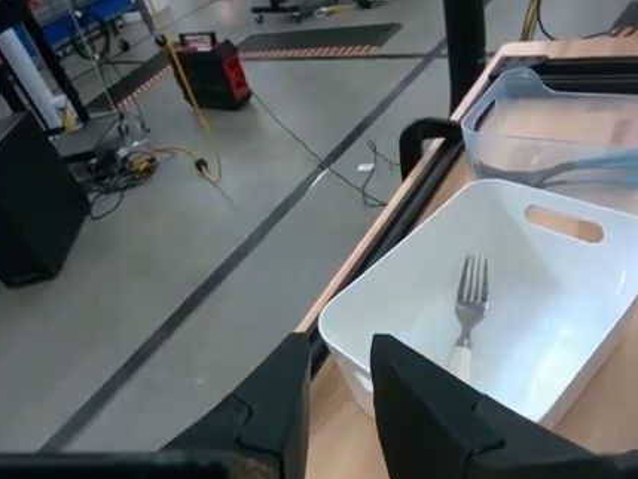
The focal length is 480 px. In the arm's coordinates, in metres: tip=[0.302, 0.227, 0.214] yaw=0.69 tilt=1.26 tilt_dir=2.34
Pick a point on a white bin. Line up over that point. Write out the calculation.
White bin: pixel (568, 280)
Spot straight below the gripper: below the image
Gap right in the image ≈ 0.149 m
Gap up in the image ≈ 0.204 m
Image right, in the arm's axes = (cos(yaw), sin(yaw)) = (cos(0.69), sin(0.69)) = (0.771, 0.637)
Image up, in the arm's axes = (-sin(yaw), cos(yaw)) = (-0.637, 0.771)
Move = gap right × image right + gap up × image up = 0.149 × (0.771, 0.637) + 0.204 × (-0.637, 0.771) = (-0.015, 0.252) m
Goal = tip + move = (0.302, 0.227) + (-0.015, 0.252) = (0.287, 0.479) m
Length of the move = √((-0.015)² + 0.252²) = 0.252 m
Lined up already (within 0.02 m)? 0.252 ≥ 0.02, so no
